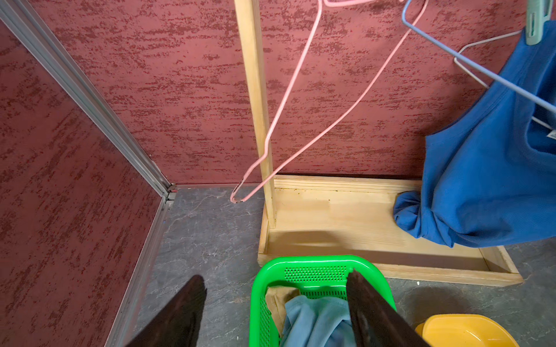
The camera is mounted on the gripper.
1. sideways offset the basket near (317, 275) vs gripper
In cm, please. Format: JSON Use signs: + is left.
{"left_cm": -9.3}
2. How far ahead of the fingertips, along the approach axis, is the basket near (317, 275)? In cm, please. Format: JSON
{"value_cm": 23.0}
